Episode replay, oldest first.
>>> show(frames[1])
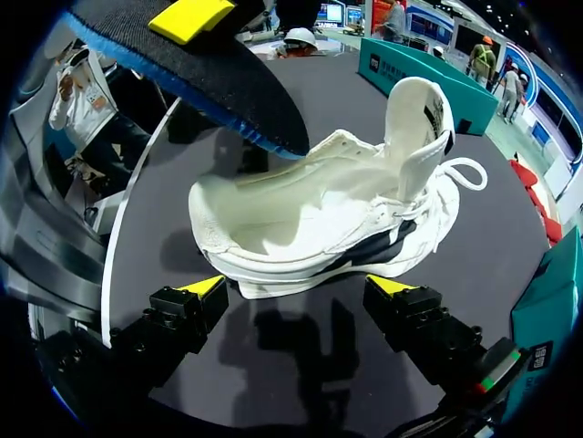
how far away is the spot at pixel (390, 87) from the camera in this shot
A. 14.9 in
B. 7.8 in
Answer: A. 14.9 in
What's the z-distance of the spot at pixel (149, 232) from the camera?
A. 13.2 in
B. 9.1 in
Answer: B. 9.1 in
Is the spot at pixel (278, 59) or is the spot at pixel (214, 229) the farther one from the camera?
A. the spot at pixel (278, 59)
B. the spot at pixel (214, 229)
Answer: A. the spot at pixel (278, 59)
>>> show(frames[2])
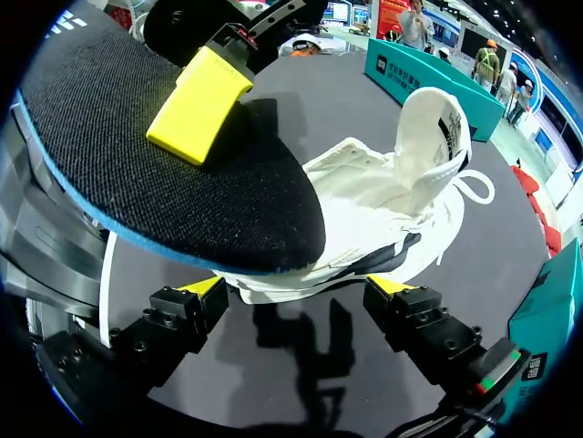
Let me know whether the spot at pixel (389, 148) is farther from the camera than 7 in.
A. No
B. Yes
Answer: B. Yes
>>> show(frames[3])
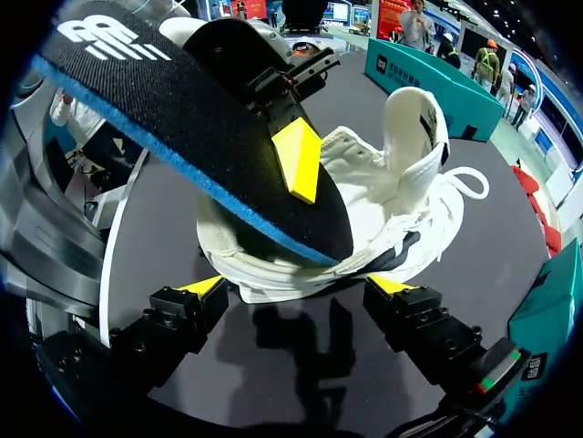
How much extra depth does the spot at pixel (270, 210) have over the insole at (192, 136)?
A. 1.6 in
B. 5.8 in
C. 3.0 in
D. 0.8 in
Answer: D. 0.8 in
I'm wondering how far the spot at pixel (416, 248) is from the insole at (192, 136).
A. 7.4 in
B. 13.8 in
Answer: A. 7.4 in
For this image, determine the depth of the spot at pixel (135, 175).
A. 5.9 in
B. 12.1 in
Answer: B. 12.1 in
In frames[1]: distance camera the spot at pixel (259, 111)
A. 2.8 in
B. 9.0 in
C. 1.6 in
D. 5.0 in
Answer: A. 2.8 in
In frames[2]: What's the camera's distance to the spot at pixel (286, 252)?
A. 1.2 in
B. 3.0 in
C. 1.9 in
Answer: B. 3.0 in
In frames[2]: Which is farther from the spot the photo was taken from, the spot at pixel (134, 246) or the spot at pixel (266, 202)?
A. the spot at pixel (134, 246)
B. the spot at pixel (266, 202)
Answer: A. the spot at pixel (134, 246)
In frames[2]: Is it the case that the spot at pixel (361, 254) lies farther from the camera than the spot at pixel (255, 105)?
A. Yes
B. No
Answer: B. No
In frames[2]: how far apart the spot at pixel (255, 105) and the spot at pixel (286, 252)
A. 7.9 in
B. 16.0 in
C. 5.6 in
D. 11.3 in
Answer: B. 16.0 in
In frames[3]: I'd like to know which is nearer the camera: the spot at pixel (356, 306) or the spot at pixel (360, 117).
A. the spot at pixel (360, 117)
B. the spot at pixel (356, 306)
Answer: B. the spot at pixel (356, 306)
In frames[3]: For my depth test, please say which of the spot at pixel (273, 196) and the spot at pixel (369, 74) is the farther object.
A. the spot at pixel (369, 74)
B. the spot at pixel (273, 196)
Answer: A. the spot at pixel (369, 74)
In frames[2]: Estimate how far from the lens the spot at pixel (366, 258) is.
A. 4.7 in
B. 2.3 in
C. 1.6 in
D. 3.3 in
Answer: A. 4.7 in
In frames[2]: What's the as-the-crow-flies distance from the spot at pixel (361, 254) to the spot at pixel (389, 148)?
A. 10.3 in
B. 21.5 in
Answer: A. 10.3 in
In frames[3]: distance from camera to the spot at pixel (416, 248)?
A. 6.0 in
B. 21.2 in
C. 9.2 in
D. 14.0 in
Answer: A. 6.0 in
